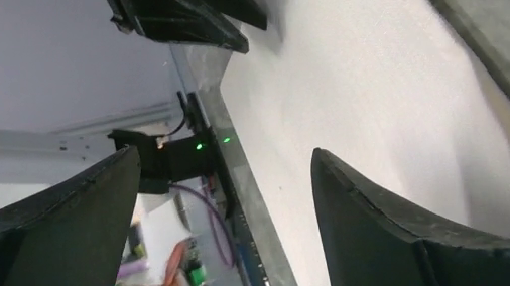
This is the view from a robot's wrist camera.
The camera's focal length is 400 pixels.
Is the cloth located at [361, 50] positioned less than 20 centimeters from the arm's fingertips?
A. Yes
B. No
A
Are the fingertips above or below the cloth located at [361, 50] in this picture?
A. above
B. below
B
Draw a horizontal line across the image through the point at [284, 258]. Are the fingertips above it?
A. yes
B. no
A
